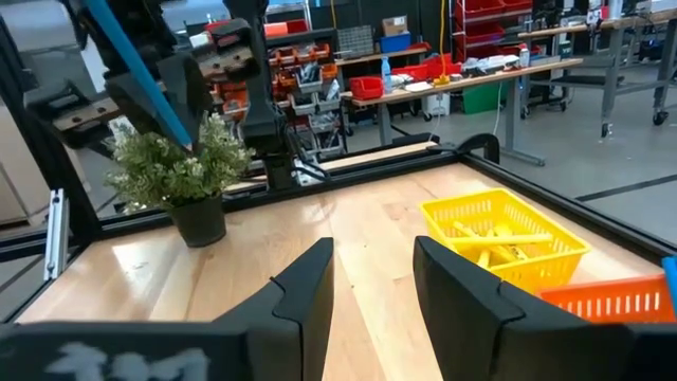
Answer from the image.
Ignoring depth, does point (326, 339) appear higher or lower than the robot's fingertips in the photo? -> In the photo, point (326, 339) appears lower than the robot's fingertips.
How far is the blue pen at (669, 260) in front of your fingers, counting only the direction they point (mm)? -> The blue pen at (669, 260) is 124 mm ahead.
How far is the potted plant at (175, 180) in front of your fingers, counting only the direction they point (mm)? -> The potted plant at (175, 180) is 332 mm ahead.
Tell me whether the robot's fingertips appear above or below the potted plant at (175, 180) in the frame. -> In the frame, the robot's fingertips are below the potted plant at (175, 180).
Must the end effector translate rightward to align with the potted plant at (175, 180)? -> No
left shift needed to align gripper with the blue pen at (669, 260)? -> No
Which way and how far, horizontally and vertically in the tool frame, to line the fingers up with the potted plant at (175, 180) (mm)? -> Move 232 mm left and 89 mm down.
